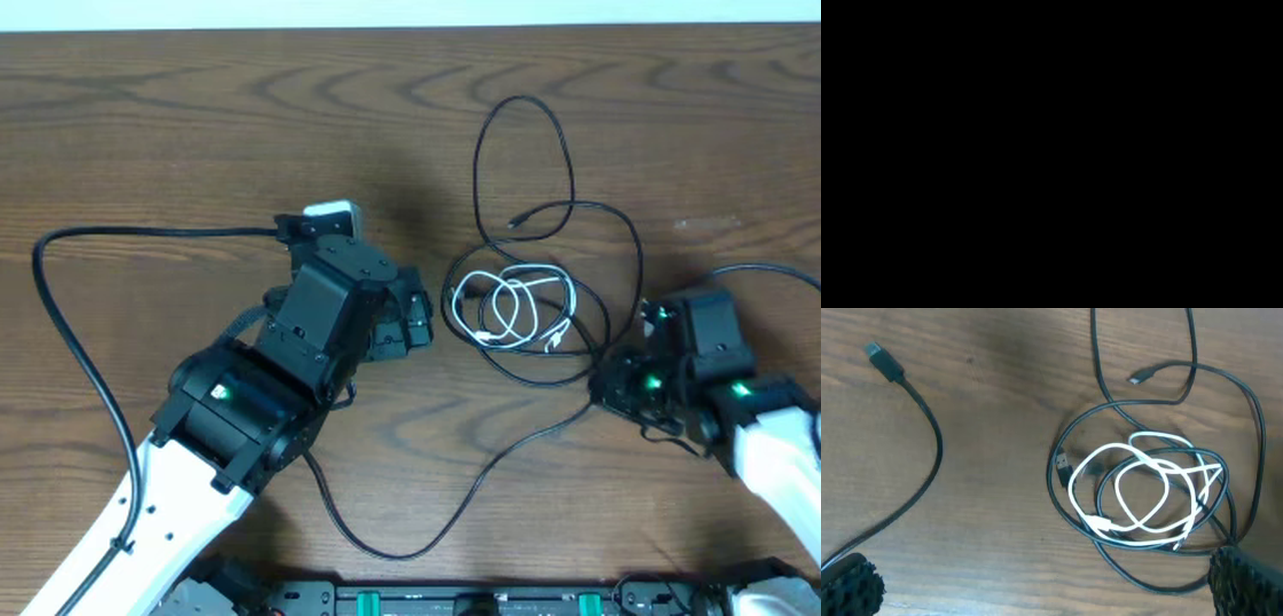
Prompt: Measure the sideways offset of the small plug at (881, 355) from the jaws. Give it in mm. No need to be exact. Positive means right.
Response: -141

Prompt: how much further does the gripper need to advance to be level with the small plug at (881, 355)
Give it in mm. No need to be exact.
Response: 251

